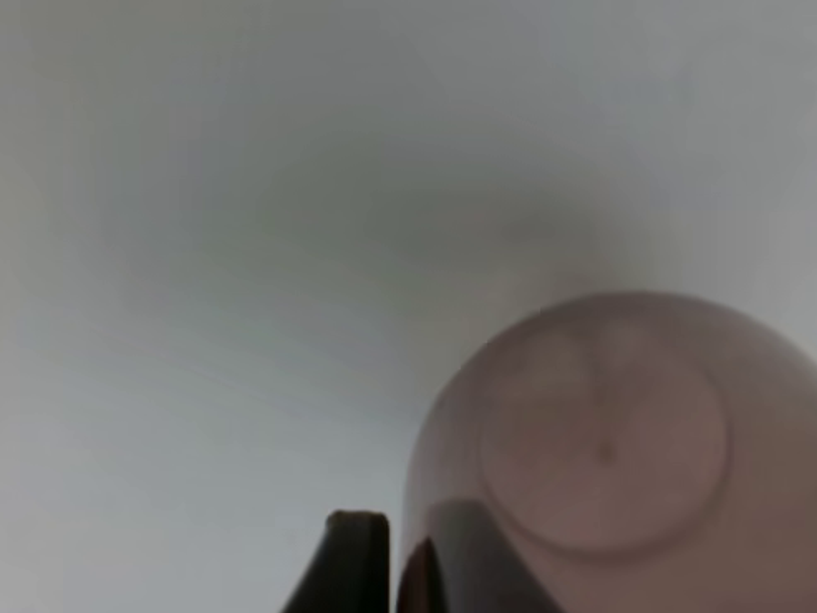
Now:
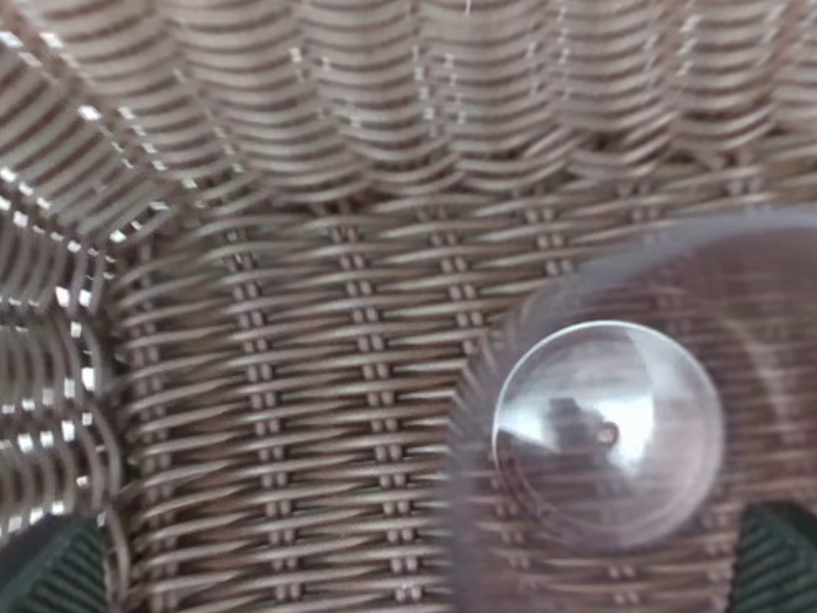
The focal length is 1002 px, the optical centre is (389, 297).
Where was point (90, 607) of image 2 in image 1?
on the gripper
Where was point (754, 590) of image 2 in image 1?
on the gripper
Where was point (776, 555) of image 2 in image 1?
on the gripper
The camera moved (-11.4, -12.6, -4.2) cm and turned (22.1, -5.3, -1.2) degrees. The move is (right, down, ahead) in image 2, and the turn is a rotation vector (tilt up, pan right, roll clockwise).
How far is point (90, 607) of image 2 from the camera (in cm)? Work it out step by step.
Same point in image 1: it moves with the camera, so can't triangulate
Depth by eye ≈ 11.7 cm
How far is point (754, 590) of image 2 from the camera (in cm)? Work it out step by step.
Same point in image 1: it moves with the camera, so can't triangulate
Depth by eye ≈ 11.6 cm
